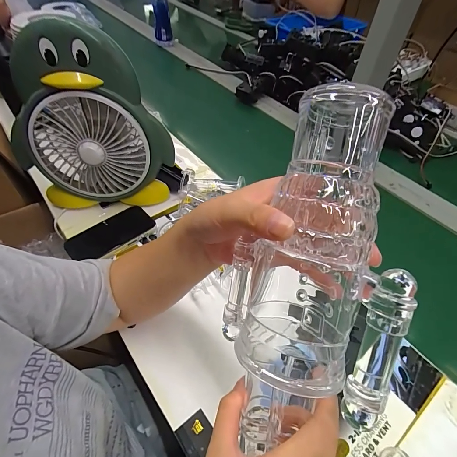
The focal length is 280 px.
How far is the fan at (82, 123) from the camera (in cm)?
48.1
